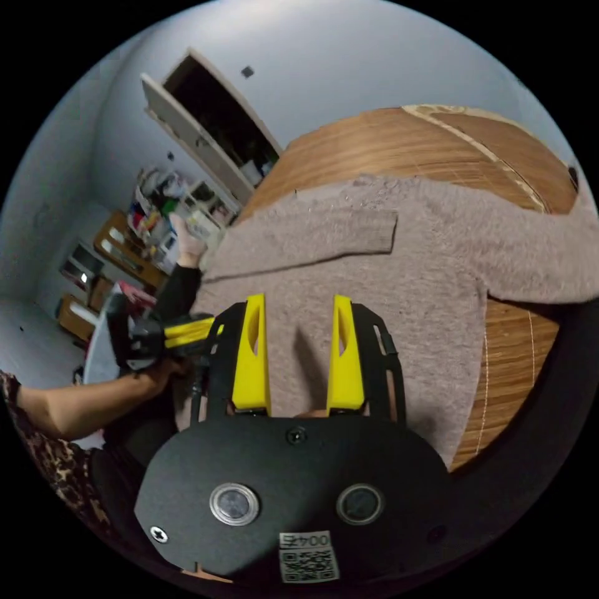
The spot at <332, 263> is how far from the spot at <328, 329>? [centimetres]
Answer: Estimated: 9.2 centimeters.
The spot at <233, 284> is how far from the spot at <449, 307>? [centimetres]
Answer: Straight line: 34.6 centimeters.
Give the depth of the spot at <302, 371> relative to the camera. [centimetres]
Answer: About 18.6 centimeters.
What's the distance between the spot at <291, 206> and the spot at <259, 440>? [centimetres]
Answer: 41.5 centimeters or so.
From where this photo was taken, how far away is the spot at <328, 329>? [centimetres]
Answer: Approximately 19.2 centimeters.
